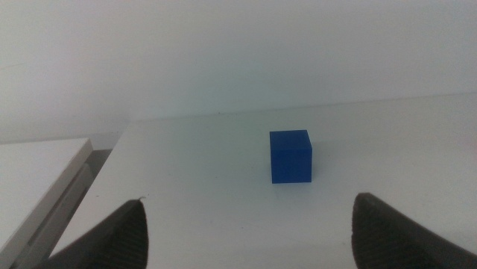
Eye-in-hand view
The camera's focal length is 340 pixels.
**How far from the tips of my gripper is the blue cube located at <290, 156>?**
29.2 centimeters

